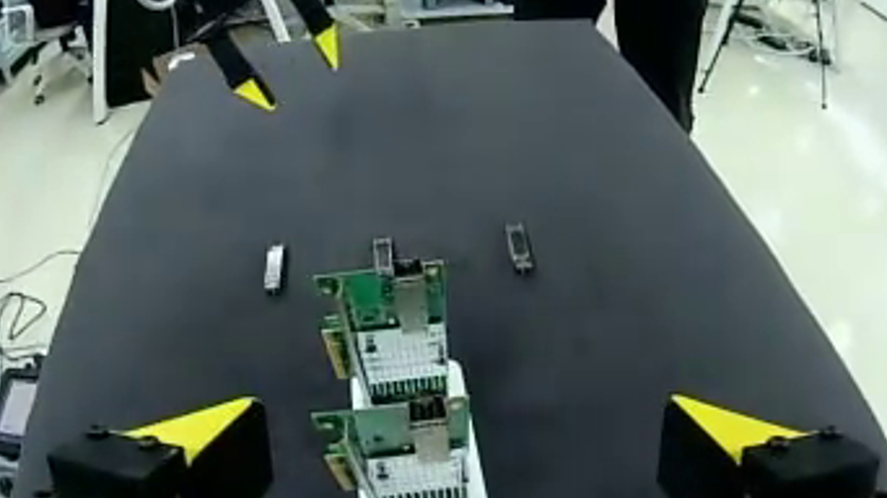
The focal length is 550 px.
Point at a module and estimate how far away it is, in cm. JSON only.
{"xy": [385, 335], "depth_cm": 28.9}
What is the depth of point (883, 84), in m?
2.49
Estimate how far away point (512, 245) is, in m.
0.47
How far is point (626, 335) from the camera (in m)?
0.40
